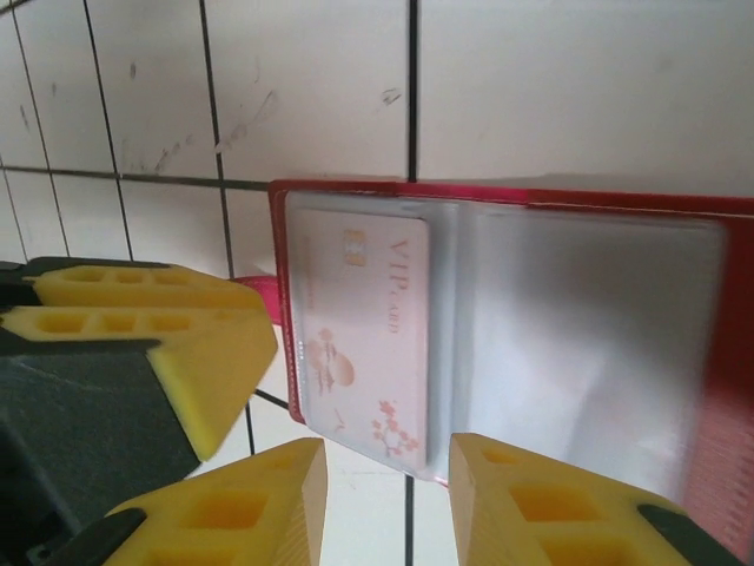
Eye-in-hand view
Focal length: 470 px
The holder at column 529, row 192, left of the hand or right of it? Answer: I'm going with right.
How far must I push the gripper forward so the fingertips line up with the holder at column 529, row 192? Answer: I'd say 0.052 m.
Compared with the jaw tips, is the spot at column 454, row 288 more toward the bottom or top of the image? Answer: The spot at column 454, row 288 is nearer the top of the image than the jaw tips.
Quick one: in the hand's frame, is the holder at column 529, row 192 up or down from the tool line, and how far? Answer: Roughly 0.040 m up.
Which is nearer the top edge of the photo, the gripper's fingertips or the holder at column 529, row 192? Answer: The holder at column 529, row 192 is nearer the top of the photo than the gripper's fingertips.
